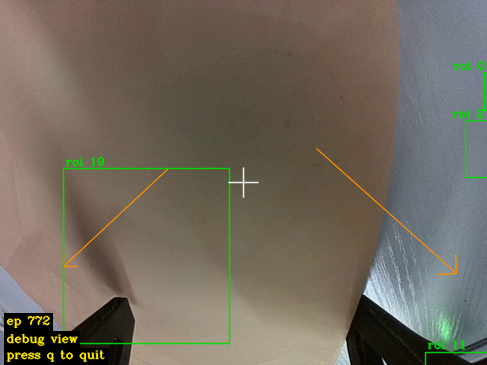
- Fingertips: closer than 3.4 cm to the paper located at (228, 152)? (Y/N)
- N
